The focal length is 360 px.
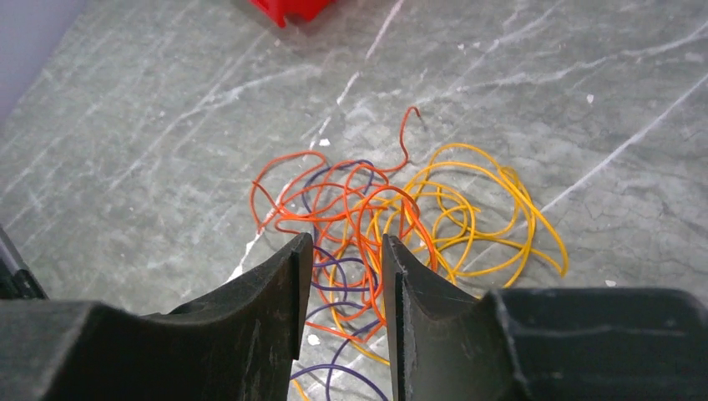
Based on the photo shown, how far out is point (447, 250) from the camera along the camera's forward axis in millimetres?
218

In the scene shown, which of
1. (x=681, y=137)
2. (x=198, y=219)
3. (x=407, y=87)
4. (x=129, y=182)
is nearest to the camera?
(x=681, y=137)

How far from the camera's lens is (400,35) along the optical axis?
11.24 inches

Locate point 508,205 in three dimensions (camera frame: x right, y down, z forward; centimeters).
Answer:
(8.8, 0.4, 21.3)

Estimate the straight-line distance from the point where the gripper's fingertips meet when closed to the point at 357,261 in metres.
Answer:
0.092

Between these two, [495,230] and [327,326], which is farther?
[327,326]

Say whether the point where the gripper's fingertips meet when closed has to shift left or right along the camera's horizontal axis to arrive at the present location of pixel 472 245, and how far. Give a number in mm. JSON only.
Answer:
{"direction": "right", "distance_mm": 72}

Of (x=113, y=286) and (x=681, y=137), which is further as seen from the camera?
(x=113, y=286)

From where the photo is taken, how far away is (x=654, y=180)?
0.189m

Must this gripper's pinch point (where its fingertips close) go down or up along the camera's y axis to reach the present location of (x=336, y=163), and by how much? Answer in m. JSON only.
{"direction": "up", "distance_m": 0.045}

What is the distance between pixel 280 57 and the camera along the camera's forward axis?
0.331 m

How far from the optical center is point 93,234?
355 mm

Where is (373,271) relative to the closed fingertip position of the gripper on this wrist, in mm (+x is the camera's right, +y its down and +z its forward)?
(14, 28, 81)

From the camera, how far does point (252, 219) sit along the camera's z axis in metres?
0.284

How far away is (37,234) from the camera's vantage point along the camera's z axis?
0.393 metres

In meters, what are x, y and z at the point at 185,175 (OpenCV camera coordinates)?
(-0.160, -0.021, 0.329)

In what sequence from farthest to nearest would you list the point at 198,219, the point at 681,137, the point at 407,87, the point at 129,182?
the point at 129,182
the point at 198,219
the point at 407,87
the point at 681,137

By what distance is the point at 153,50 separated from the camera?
0.420 metres

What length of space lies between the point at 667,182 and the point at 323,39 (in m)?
0.266

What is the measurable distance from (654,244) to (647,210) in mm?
18

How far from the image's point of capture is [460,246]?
0.709 ft

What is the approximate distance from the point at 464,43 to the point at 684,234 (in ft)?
0.578

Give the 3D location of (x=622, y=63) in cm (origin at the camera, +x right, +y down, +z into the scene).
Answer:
(15.7, -8.1, 21.4)

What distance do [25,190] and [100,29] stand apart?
0.762 feet

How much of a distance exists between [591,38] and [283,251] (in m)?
0.233

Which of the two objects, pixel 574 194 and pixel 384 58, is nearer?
pixel 574 194

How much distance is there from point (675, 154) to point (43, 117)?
25.69 inches
